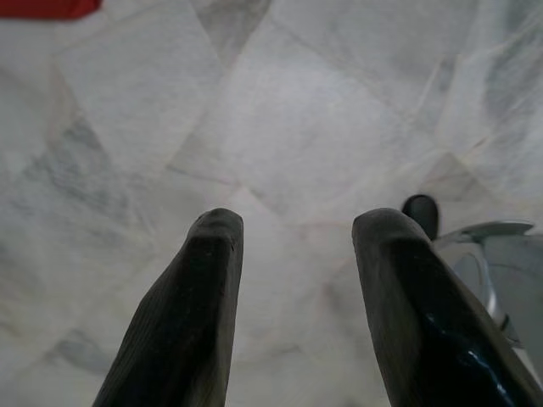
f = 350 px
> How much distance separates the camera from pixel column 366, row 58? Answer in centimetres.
Looks like 60.8 centimetres.
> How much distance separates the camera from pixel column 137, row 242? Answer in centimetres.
Looks like 69.0 centimetres.
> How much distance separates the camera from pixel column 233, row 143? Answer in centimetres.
Looks like 64.1 centimetres.
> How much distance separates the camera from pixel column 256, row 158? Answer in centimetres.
Looks like 63.9 centimetres.
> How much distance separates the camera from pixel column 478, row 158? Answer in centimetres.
Looks like 60.4 centimetres.
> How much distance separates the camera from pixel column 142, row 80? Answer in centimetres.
Looks like 65.2 centimetres.
